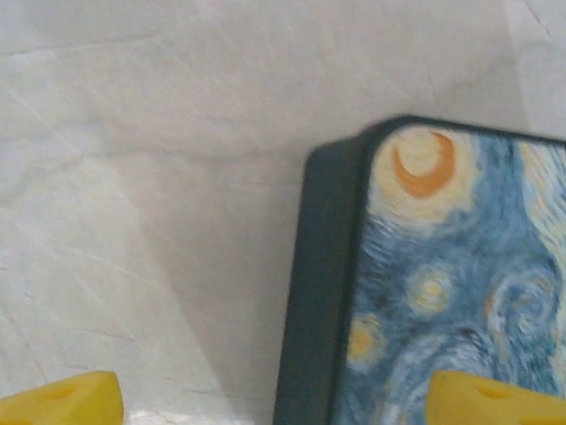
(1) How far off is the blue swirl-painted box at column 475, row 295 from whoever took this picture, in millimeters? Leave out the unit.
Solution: 131
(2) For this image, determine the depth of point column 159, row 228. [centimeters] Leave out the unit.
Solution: 18.5
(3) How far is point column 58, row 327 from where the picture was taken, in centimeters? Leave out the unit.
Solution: 17.9
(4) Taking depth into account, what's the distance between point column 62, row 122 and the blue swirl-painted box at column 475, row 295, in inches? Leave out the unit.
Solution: 6.5
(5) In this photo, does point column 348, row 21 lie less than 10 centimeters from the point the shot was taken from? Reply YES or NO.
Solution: NO.
